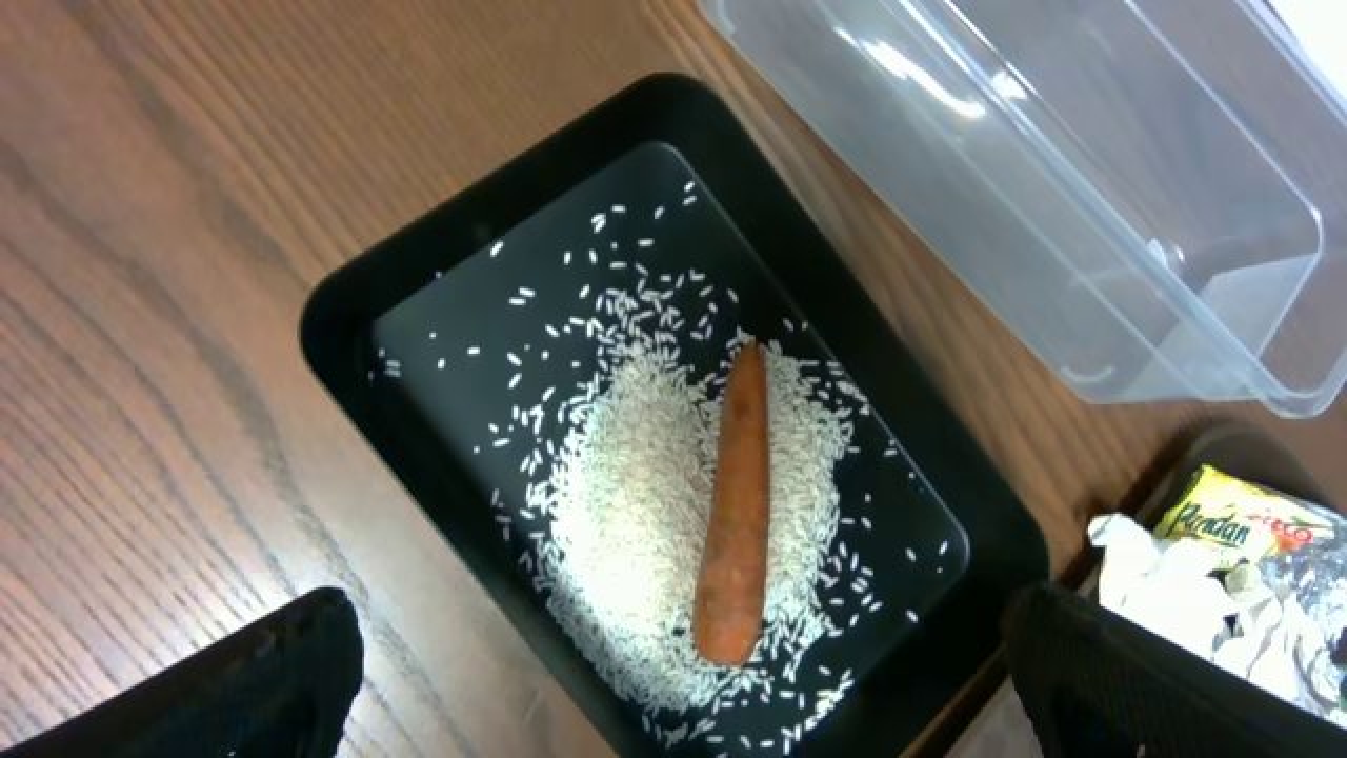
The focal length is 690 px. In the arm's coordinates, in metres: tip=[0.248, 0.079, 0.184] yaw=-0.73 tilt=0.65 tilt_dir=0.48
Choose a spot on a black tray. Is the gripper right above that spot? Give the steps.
Black tray: at (657, 140)
Spot straight below the gripper: (557, 527)
Offset right in the picture ≈ 0.039 m
Offset up in the picture ≈ 0.169 m
Picture right, in the arm's axes = (cos(yaw), sin(yaw)) = (cos(-0.73), sin(-0.73)) = (0.745, -0.667)
Picture up, in the arm's axes = (-sin(yaw), cos(yaw)) = (0.667, 0.745)
Move = offset right × picture right + offset up × picture up = 0.039 × (0.745, -0.667) + 0.169 × (0.667, 0.745) = (0.142, 0.100) m
New position = tip + move = (0.248, 0.079) + (0.142, 0.100) = (0.390, 0.179) m
Length of the move = √(0.142² + 0.100²) = 0.174 m
Lined up (within 0.02 m)? 0.174 ≥ 0.02, so no
